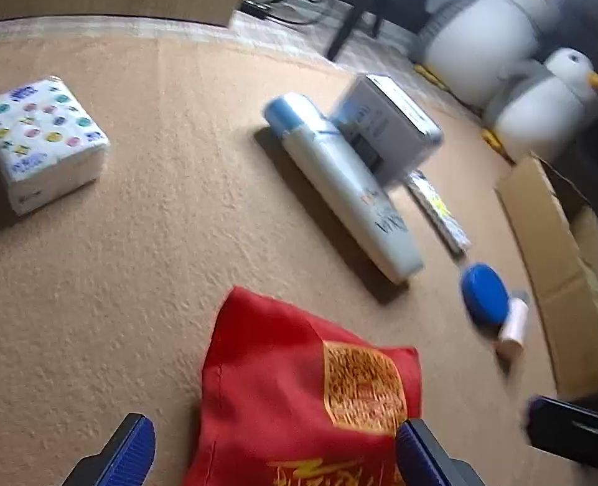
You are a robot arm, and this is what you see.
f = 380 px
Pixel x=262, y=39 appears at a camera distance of 0.375 m.
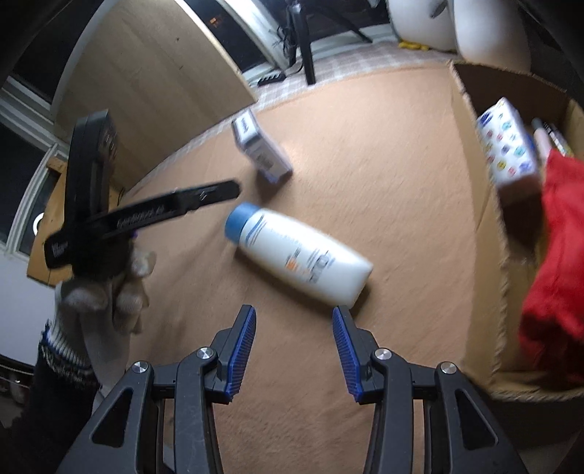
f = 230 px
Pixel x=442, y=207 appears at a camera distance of 0.154 m.
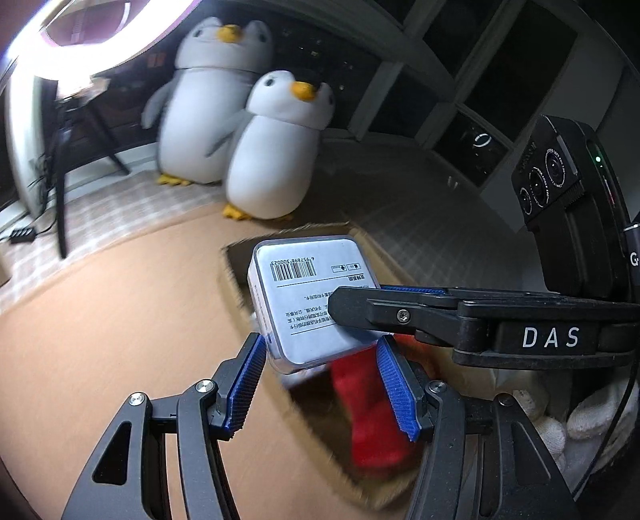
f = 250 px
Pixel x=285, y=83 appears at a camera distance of 0.212 m.
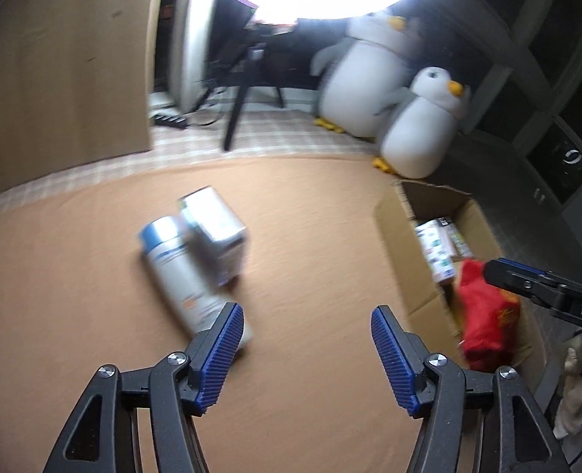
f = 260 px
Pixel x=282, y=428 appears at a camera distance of 0.179 m.
